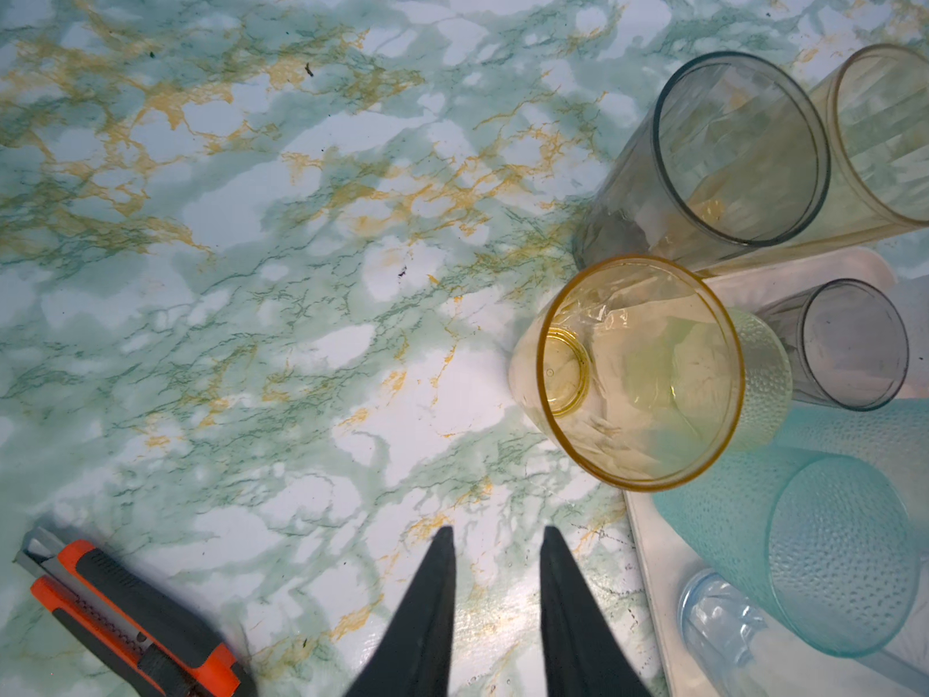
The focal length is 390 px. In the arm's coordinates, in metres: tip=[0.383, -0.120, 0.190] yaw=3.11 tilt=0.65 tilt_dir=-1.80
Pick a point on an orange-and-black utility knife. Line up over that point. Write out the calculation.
Orange-and-black utility knife: at (159, 647)
Spot straight below the gripper: (453, 449)
Error right in the picture ≈ -0.163 m
Error up in the picture ≈ -0.095 m
Picture right, in the arm's axes = (cos(yaw), sin(yaw)) = (cos(3.11), sin(3.11)) = (-1.000, 0.032)
Picture up, in the arm's axes = (-sin(yaw), cos(yaw)) = (-0.032, -1.000)
Move = error right × picture right + error up × picture up = -0.163 × (-1.000, 0.032) + (-0.095) × (-0.032, -1.000) = (0.166, 0.090) m
New position = tip + move = (0.383, -0.120) + (0.166, 0.090) = (0.549, -0.030) m
Length of the move = √(0.166² + 0.090²) = 0.189 m
Lined up before the move (within 0.02 m)? 0.189 ≥ 0.02, so no
